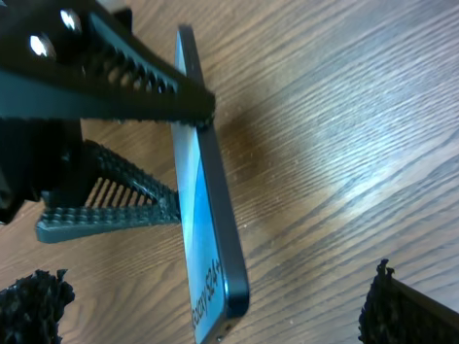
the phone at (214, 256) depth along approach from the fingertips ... 1.4 cm
